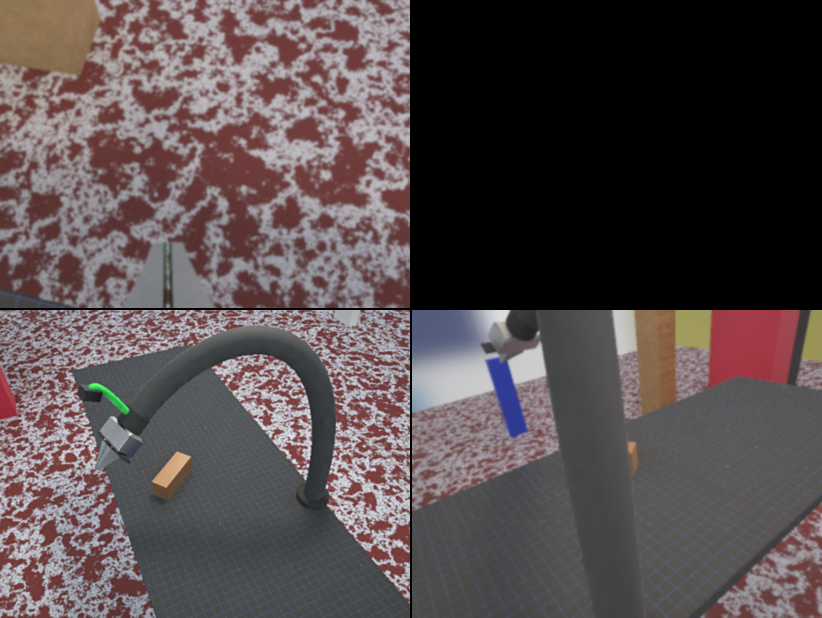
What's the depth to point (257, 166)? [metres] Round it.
1.4
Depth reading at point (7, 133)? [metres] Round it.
1.4
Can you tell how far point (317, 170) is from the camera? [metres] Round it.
1.4
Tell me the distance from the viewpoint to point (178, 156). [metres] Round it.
1.4
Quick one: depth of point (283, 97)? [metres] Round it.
1.5
